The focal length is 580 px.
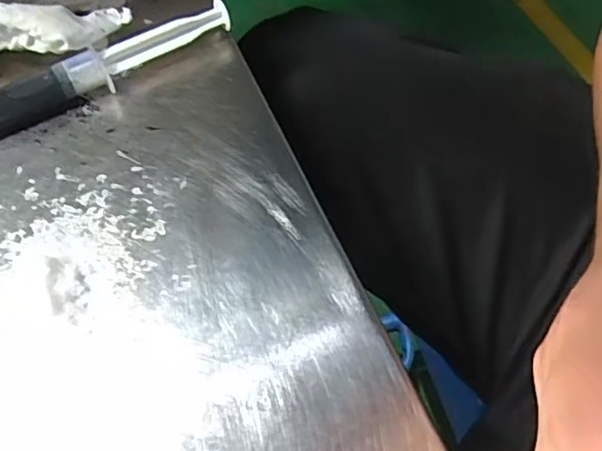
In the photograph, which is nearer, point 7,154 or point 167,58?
point 7,154

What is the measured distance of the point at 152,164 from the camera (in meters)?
0.259

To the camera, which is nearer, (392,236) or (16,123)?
(16,123)

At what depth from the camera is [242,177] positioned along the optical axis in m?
0.262

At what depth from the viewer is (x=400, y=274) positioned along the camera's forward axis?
37.5 centimetres

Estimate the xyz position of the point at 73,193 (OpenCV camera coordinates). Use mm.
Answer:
(-100, -14, 250)

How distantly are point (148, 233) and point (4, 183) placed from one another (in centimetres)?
6.9

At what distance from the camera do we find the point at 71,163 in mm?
255

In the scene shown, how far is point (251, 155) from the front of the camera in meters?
0.267

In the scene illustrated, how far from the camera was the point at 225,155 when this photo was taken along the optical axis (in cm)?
26.5

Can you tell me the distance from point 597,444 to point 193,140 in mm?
193

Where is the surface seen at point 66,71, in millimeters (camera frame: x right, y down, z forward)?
(-106, -70, 254)

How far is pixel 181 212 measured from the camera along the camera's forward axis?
252 mm

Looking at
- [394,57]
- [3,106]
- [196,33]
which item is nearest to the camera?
[3,106]

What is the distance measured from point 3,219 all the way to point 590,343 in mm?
222

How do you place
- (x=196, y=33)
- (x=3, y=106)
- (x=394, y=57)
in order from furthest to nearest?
(x=394, y=57) → (x=196, y=33) → (x=3, y=106)

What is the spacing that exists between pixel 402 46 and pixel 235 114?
140 mm

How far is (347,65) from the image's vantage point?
1.142 ft

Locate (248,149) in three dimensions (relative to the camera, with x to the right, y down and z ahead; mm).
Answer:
(-24, -35, 267)

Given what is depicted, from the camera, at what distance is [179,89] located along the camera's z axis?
27.8 centimetres

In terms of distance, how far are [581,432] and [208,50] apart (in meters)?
0.227

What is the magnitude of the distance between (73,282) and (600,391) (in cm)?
18.3

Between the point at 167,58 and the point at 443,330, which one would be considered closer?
the point at 167,58
